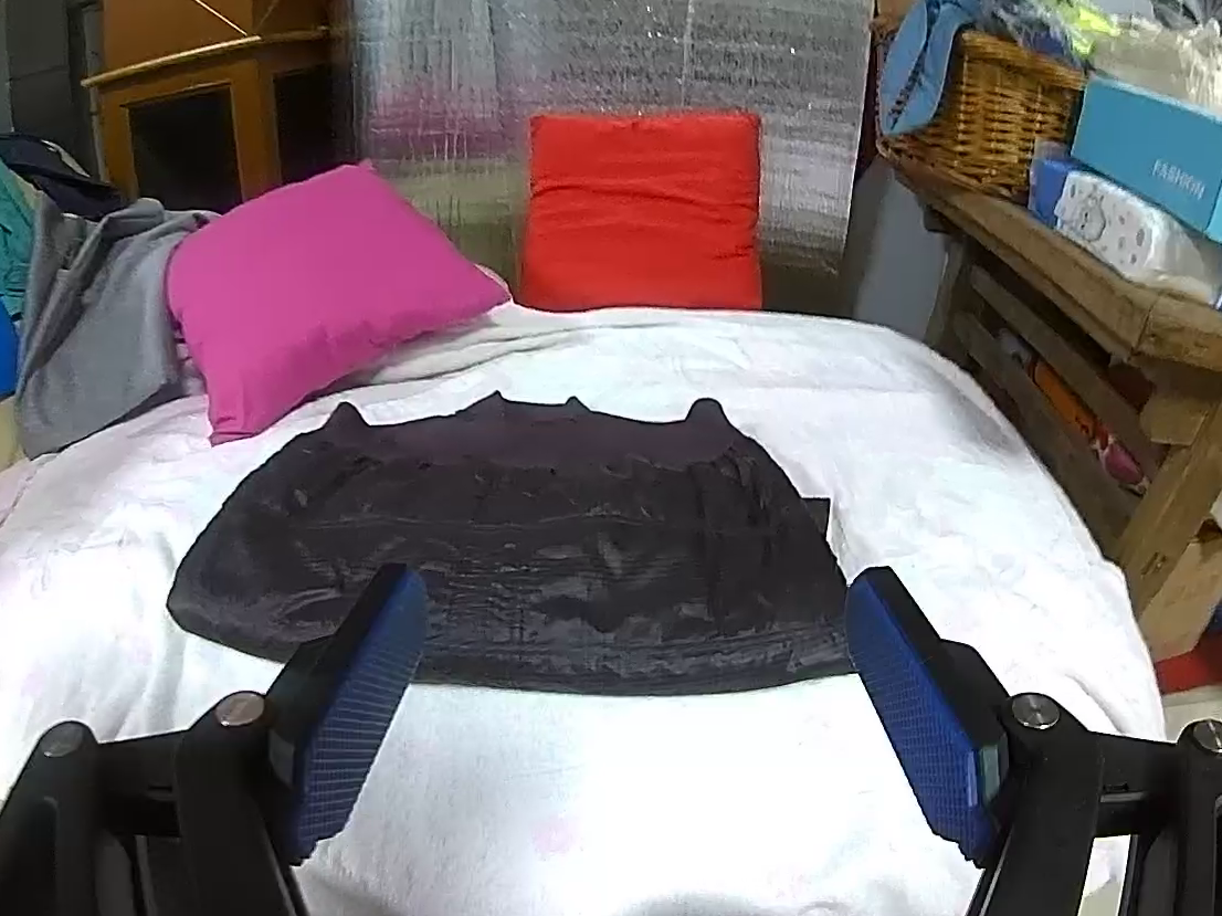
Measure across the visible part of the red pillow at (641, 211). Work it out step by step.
Actual span ≈ 38.6 cm
Opposite edges: (528, 212), (757, 210)
Span in pixels = √((757 − 528)² + (212 − 210)²) = 229 px
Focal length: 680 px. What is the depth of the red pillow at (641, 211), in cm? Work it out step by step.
Depth = focal length × actual span ÷ span in pixels = 680 × 38.6 ÷ 229 = 114.6 cm
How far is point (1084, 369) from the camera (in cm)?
83.3
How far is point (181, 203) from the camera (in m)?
1.067
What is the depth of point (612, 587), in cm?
45.6
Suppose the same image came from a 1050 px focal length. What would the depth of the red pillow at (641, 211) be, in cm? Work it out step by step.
Depth = focal length × actual span ÷ span in pixels = 1050 × 38.6 ÷ 229 = 177.0 cm
